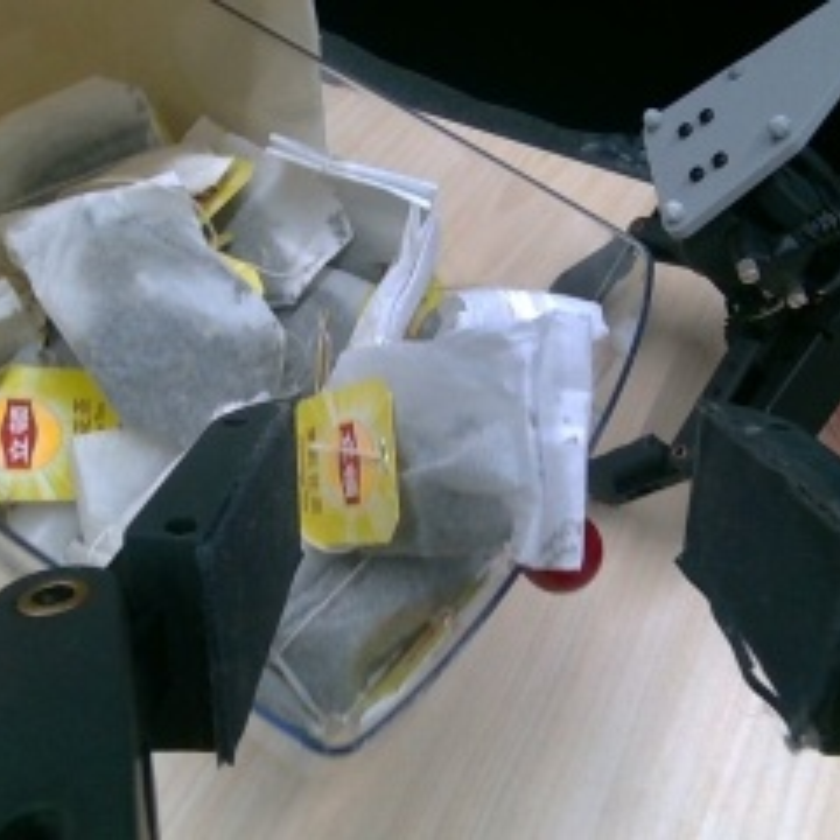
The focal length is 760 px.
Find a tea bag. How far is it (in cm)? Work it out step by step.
Location: (173, 334)
Edge pixels: (75, 349), (212, 252)
Span in pixels = √((212 − 75)² + (349 − 252)²) = 168 px
Real span ≈ 3.6 cm
Distance = focal length × real span ÷ span in pixels = 760 × 3.6 ÷ 168 = 16.3 cm
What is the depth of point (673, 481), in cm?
26.4
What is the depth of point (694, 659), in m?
0.261
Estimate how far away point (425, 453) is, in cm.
12.4
